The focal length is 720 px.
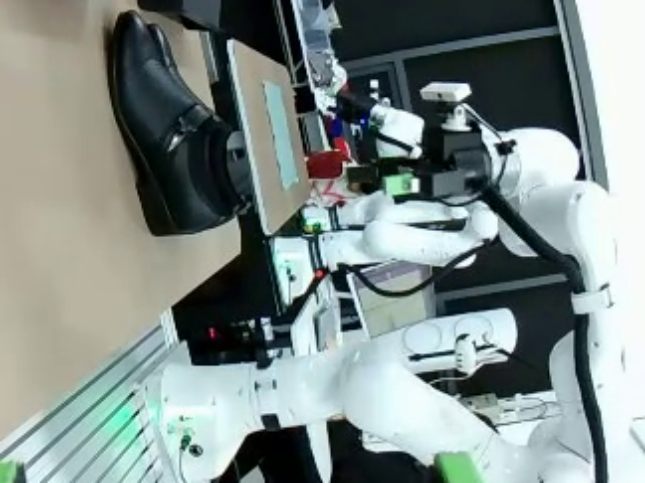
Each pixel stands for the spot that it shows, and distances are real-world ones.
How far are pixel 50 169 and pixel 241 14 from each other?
4.297 metres

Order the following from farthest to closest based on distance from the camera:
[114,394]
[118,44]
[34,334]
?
[114,394], [118,44], [34,334]

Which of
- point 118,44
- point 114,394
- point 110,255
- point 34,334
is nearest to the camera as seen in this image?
point 34,334

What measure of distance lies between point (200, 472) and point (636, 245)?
3.598 m

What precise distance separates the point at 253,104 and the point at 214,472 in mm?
1325

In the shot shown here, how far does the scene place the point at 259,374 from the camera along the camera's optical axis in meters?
1.085

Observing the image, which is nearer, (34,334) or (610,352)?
(34,334)

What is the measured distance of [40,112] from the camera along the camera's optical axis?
23.42 inches

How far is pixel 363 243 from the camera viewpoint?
80.24 inches

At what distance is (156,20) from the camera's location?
3.219 feet

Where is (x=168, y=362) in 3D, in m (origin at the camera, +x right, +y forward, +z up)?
(-0.243, 1.115, -0.193)

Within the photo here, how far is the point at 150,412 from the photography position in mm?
1025

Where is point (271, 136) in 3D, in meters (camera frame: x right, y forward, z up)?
(-0.163, 2.357, 0.348)

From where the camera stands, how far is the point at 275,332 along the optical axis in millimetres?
2147

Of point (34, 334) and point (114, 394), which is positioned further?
point (114, 394)

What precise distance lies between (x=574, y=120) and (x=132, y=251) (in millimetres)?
4078

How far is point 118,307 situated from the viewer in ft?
2.286

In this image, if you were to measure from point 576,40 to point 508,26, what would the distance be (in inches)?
18.31

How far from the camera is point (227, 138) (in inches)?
34.09

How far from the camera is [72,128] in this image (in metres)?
0.654

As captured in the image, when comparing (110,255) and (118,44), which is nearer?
(110,255)

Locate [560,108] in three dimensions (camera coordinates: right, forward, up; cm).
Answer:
(150.4, 433.4, 83.6)

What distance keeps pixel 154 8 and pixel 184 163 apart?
0.282 meters
